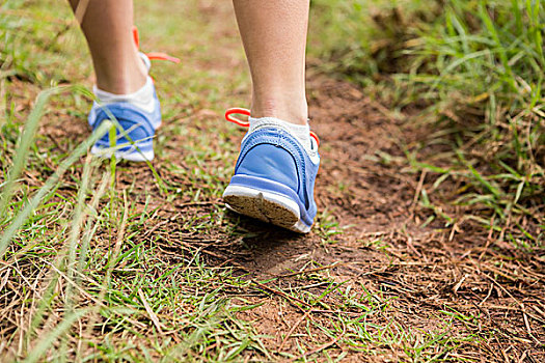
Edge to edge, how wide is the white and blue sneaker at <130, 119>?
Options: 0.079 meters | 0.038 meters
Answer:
0.079 meters
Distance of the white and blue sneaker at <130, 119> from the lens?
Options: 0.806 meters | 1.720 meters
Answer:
0.806 meters
